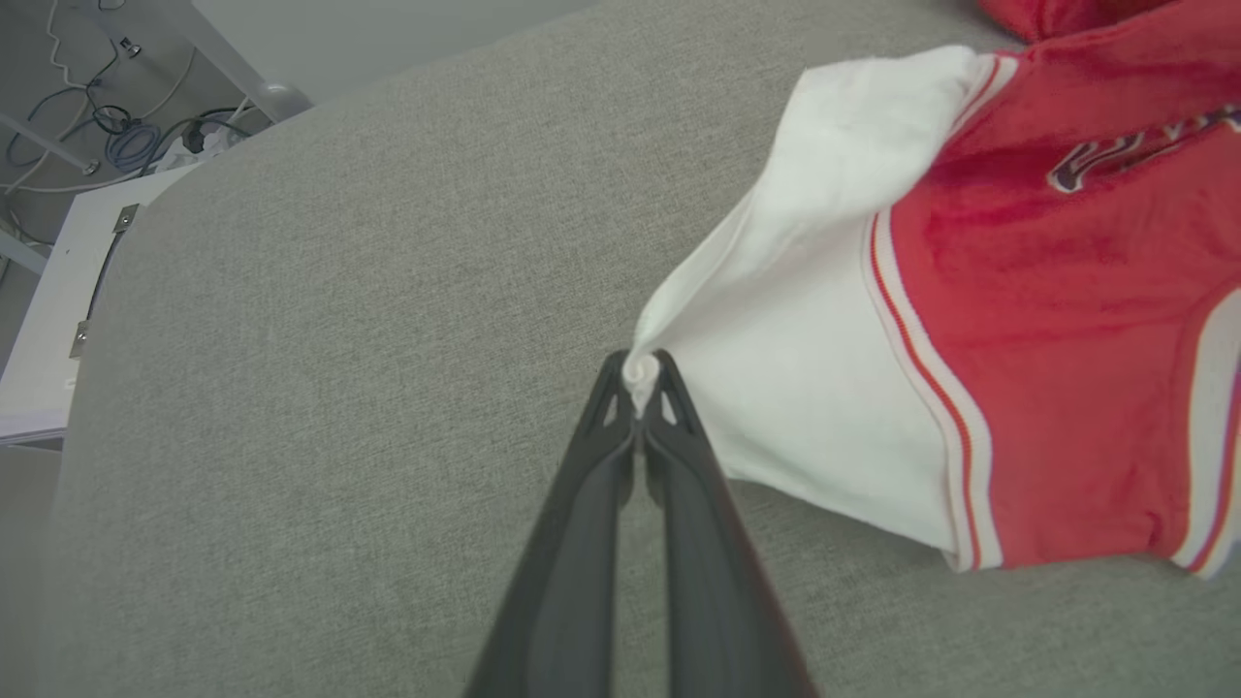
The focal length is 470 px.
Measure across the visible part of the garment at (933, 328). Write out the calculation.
Physical size ≈ 13.7 cm
Edges: (933, 51), (933, 545)
Size in pixels = 545 - 51 = 494 px
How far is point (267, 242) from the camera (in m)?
0.242
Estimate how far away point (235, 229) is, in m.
0.253
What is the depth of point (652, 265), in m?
0.195
